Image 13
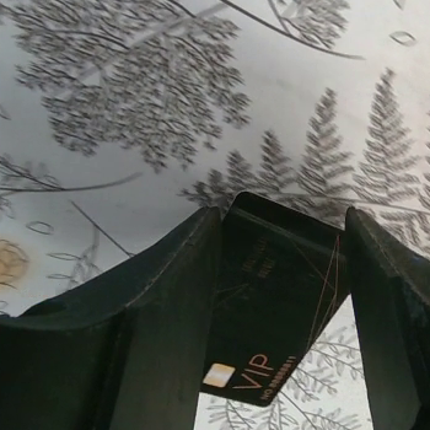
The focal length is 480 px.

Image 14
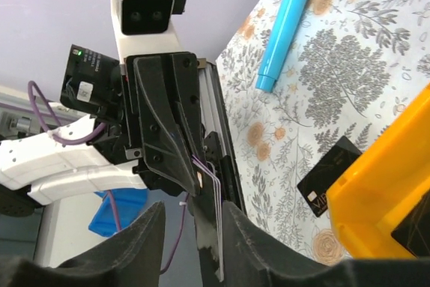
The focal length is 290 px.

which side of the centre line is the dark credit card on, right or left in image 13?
Right
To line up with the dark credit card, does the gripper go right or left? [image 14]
Right
